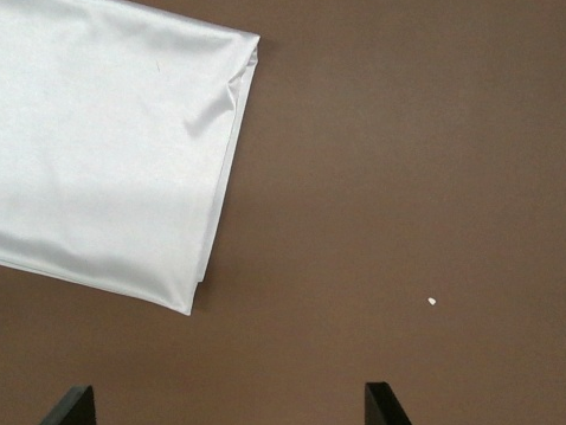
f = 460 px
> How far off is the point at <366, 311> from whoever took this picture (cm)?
59.1 centimeters
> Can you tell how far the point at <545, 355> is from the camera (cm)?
60.5 centimeters
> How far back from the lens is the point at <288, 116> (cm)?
55.8 centimeters
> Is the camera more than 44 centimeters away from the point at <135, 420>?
Yes
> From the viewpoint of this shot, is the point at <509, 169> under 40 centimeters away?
No
